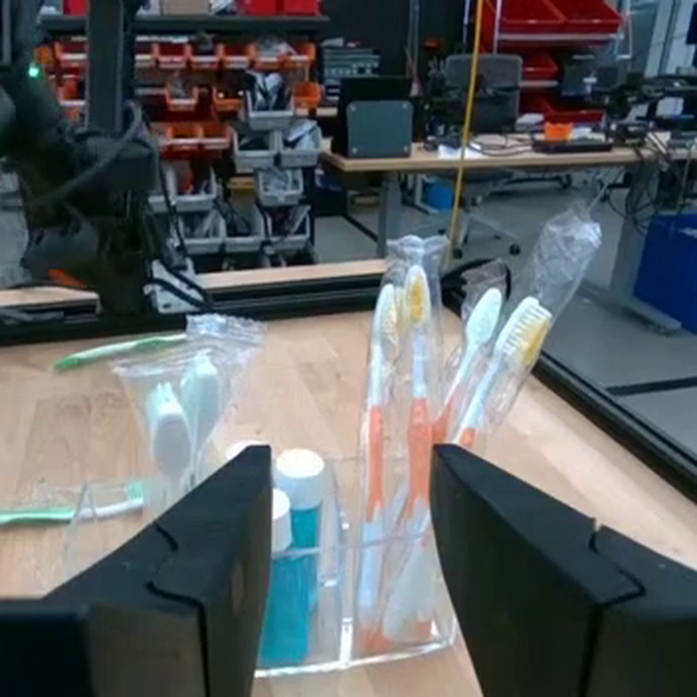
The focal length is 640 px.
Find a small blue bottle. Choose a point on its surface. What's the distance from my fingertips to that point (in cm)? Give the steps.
Where the fingertips would meet: pixel (353, 468), depth: about 10.9 cm
Small blue bottle: pixel (299, 466), depth: about 30.5 cm
Forward = object depth - fingertip depth = 30.5 - 10.9 = 19.6 cm
Right of the fingertips: about -0.6 cm
Down from the fingertips: about 3.2 cm
Distance = sqrt(forward^2 + right^2 + down^2) = sqrt(19.6^2 + (-0.6)^2 + 3.2^2) = 19.9 cm
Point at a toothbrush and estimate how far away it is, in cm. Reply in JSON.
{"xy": [486, 317], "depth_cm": 33.0}
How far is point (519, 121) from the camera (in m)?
3.164
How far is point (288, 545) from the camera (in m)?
0.282
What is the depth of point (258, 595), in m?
0.088
